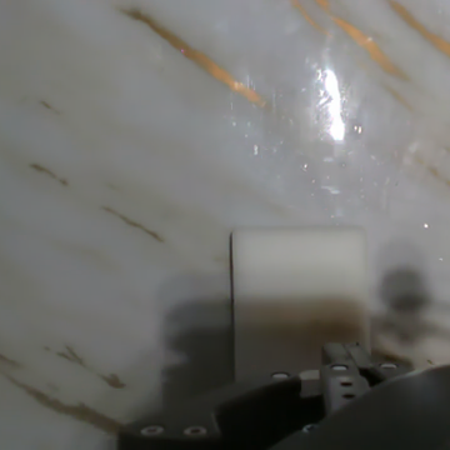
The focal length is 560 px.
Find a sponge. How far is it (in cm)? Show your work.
Pixel: (300, 268)
Edge pixels: (232, 303), (367, 299)
Size in the image = √((367 - 232)² + (303 - 299)²) = 135 px
Real size ≈ 6.7 cm
Distance from the camera = focal length · real size / size in the image = 560 · 6.7 / 135 = 27.8 cm
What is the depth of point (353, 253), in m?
0.28
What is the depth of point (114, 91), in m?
0.31
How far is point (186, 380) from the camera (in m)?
0.31
